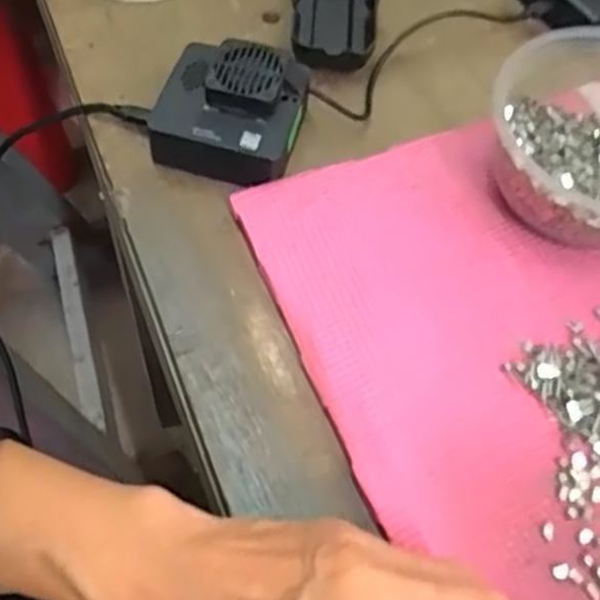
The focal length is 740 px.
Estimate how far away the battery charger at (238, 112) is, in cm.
42.1
